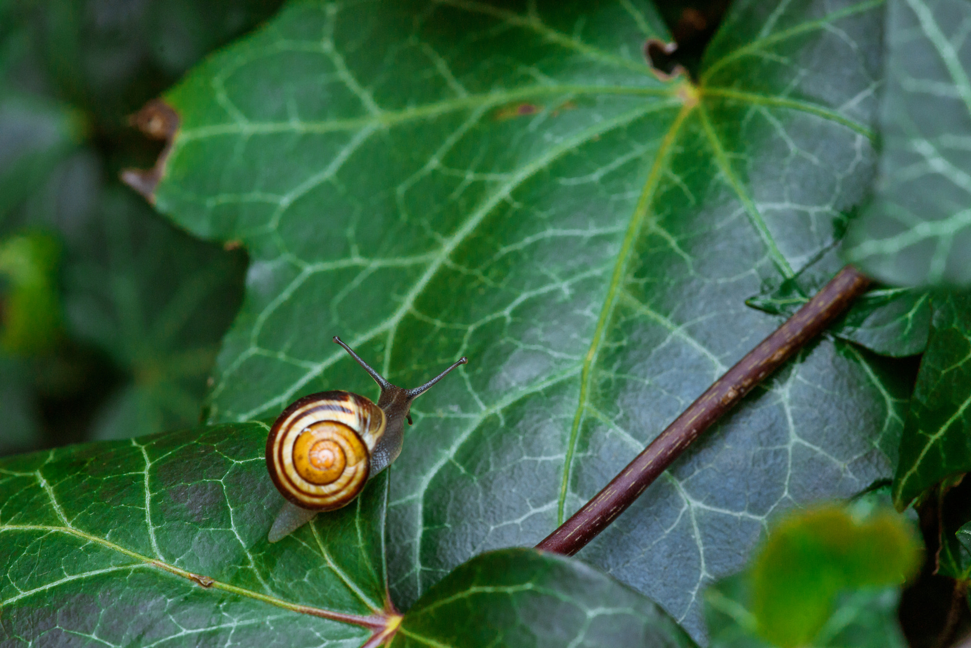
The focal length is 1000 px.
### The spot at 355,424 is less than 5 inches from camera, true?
no

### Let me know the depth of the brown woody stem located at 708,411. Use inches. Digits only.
6.5

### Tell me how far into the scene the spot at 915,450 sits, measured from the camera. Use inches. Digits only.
6.2

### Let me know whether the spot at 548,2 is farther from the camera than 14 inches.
no

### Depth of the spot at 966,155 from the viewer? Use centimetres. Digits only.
14.0

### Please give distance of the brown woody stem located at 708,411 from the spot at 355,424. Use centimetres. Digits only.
5.9

